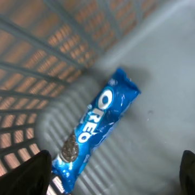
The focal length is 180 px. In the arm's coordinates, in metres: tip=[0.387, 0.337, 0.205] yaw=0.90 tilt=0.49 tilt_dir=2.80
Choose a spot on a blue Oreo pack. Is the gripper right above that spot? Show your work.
Blue Oreo pack: pixel (96, 124)
Where the gripper would land: (132, 120)
Offset right in the picture ≈ -0.049 m
Offset up in the picture ≈ -0.004 m
Picture right, in the arm's axes = (cos(yaw), sin(yaw)) = (cos(0.90), sin(0.90)) = (0.622, 0.783)
Picture up, in the arm's axes = (-sin(yaw), cos(yaw)) = (-0.783, 0.622)
Move = offset right * picture right + offset up * picture up = -0.049 * (0.622, 0.783) + (-0.004) * (-0.783, 0.622) = (-0.027, -0.041) m
Target = tip + move = (0.387, 0.337) + (-0.027, -0.041) = (0.360, 0.296) m
Distance to move = sqrt((-0.027)^2 + (-0.041)^2) = 0.049 m
Lined up (within 0.02 m)? 0.049 >= 0.02, so no
